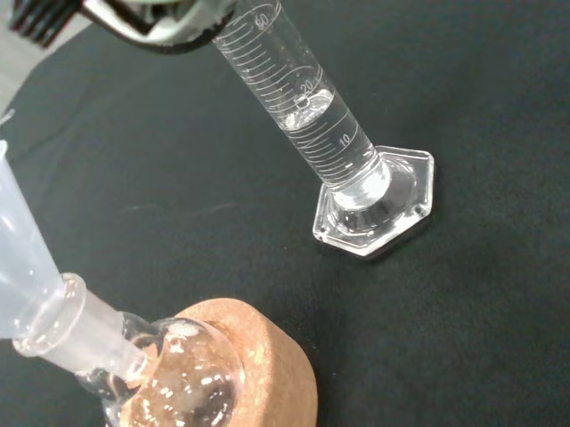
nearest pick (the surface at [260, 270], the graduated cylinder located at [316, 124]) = The graduated cylinder located at [316, 124]
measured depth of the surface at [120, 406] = 179 mm
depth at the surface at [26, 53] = 1554 mm
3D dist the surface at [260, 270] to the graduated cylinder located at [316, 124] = 87 mm
